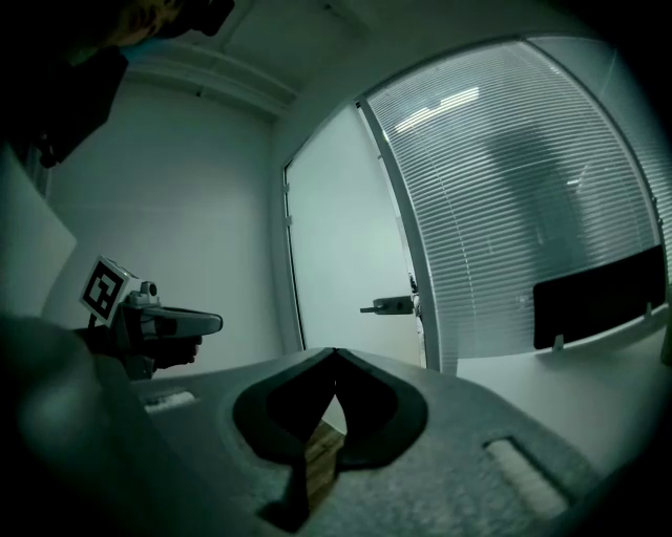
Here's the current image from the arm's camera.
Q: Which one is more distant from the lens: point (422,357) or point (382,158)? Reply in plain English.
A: Looking at point (422,357) and point (382,158), the one further back is point (382,158).
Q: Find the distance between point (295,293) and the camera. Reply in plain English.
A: In this image, the depth of point (295,293) is roughly 1201mm.
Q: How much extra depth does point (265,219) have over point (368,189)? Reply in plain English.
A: The range offset of point (265,219) beyond point (368,189) is 638mm.
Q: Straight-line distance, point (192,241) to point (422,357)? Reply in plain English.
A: The distance from point (192,241) to point (422,357) is 1608mm.
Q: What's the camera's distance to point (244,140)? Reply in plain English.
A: In camera coordinates, point (244,140) has a depth of 1364mm.
